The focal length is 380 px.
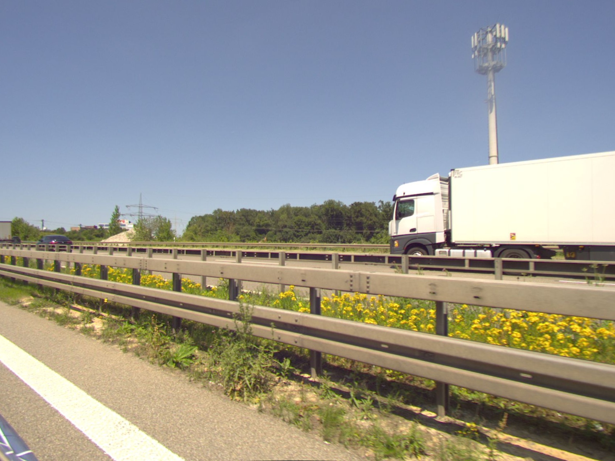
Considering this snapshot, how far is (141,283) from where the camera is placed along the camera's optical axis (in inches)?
386

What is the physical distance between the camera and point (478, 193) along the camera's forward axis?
14.8 m

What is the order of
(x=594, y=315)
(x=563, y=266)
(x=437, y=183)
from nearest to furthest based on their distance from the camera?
(x=594, y=315)
(x=563, y=266)
(x=437, y=183)

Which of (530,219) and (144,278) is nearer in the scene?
(144,278)

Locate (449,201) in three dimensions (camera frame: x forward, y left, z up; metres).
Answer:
(15.59, -5.71, 1.14)

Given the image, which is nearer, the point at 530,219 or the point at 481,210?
the point at 530,219

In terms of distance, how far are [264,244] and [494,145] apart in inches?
1703

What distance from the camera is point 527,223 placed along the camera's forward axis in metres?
13.8

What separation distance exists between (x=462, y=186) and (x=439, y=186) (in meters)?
0.98

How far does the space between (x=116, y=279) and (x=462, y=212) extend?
1238cm

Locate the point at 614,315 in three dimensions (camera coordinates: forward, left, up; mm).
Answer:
(2315, -1808, -485)

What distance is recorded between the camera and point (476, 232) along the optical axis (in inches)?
585

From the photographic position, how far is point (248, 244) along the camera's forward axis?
4496cm

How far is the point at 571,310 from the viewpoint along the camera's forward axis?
245 centimetres

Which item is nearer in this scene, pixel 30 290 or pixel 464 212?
pixel 30 290

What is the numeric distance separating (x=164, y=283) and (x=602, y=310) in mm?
9705

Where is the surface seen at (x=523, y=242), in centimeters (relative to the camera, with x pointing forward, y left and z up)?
(1377, -762, -40)

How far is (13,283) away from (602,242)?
60.5 ft

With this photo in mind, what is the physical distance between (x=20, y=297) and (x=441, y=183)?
48.0ft

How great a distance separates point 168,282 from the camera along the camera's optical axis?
10447 mm

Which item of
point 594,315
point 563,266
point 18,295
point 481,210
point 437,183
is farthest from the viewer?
point 437,183

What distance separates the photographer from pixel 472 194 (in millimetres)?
14900

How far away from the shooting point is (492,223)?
14882 mm
